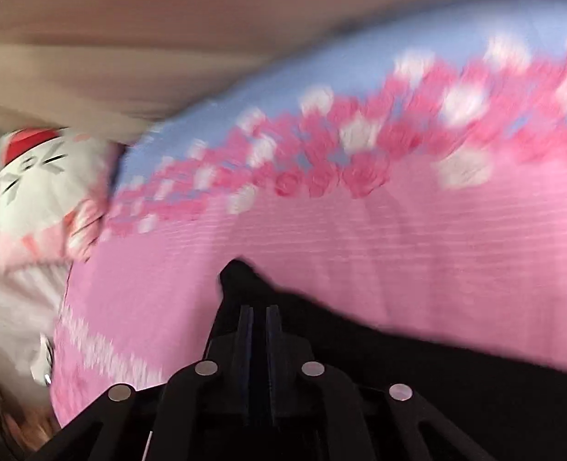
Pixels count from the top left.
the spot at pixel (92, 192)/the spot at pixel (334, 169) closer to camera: spot at pixel (334, 169)
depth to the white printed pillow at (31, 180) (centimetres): 42.6
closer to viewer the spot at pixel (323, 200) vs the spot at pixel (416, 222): spot at pixel (416, 222)
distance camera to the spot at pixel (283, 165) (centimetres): 23.6
